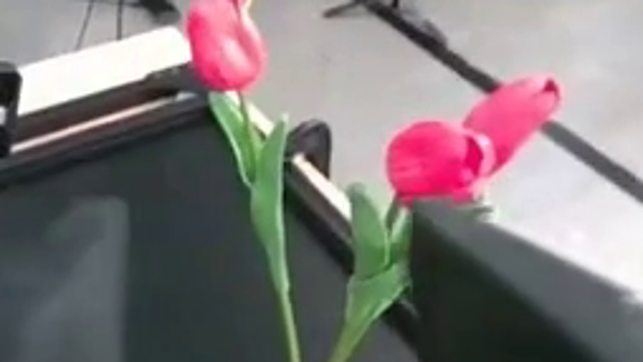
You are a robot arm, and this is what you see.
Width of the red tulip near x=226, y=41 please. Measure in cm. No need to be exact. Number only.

3

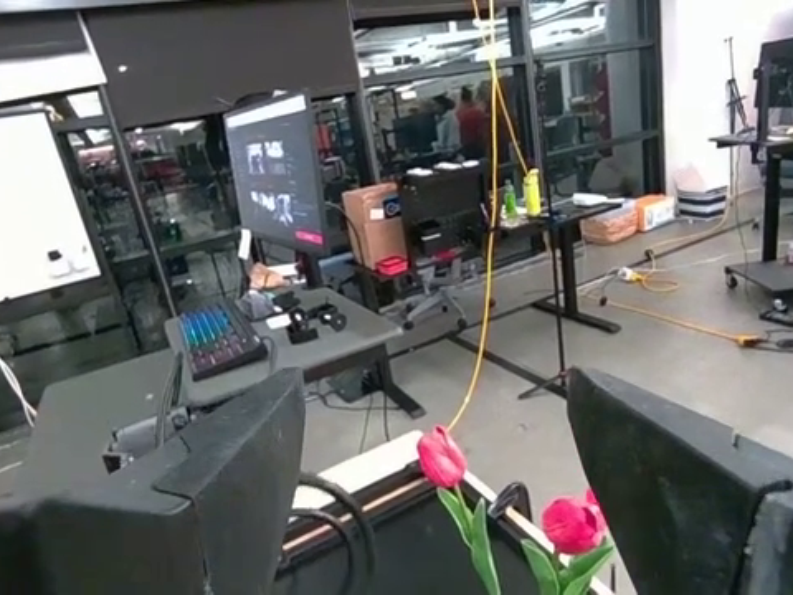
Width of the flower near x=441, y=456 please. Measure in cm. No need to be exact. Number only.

5

